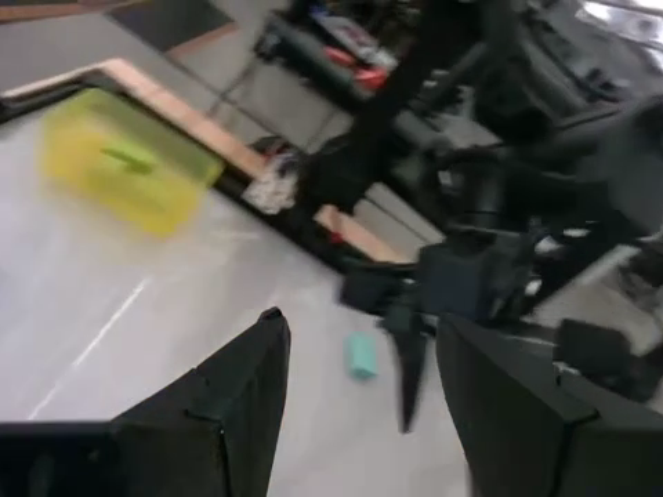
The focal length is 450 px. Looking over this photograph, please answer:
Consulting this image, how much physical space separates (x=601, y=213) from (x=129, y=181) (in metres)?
0.473

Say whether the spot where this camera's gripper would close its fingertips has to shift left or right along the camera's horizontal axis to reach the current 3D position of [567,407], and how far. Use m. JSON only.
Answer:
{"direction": "right", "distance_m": 0.024}

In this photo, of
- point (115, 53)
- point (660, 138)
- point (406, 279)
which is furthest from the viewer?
point (115, 53)

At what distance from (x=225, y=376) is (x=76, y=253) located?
18.19 inches

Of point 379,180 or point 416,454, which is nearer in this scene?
point 416,454

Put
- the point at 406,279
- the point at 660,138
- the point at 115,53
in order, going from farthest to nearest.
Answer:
1. the point at 115,53
2. the point at 406,279
3. the point at 660,138

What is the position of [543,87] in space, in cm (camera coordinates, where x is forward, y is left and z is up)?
(30.0, -14.2, 10.8)

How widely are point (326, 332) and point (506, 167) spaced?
367 millimetres

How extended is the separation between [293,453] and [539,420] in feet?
1.415

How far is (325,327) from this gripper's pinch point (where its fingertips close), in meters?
0.504

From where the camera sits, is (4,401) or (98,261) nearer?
(4,401)

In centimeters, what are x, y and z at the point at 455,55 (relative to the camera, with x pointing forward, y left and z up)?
(53.3, -14.7, 22.9)

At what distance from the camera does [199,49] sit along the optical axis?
292.2 cm

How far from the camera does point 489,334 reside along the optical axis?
0.301 ft

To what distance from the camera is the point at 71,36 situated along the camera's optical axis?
2198 millimetres

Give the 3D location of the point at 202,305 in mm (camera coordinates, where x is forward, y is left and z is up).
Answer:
(509, 148, -66)

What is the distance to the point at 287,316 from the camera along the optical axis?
1.899 ft

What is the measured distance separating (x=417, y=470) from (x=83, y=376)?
0.382 m

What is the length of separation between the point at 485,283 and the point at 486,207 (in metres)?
0.066

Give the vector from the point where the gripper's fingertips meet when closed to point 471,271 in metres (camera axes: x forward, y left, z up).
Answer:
(0.139, -0.069, 0.007)

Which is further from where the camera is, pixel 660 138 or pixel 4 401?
pixel 4 401

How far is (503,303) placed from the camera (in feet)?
0.898

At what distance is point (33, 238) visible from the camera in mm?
443

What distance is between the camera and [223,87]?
9.076 feet

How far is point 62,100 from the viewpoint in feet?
1.970

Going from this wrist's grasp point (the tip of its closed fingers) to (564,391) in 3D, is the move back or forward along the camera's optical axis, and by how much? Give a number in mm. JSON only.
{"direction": "back", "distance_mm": 43}

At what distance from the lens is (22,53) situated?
190.3 centimetres
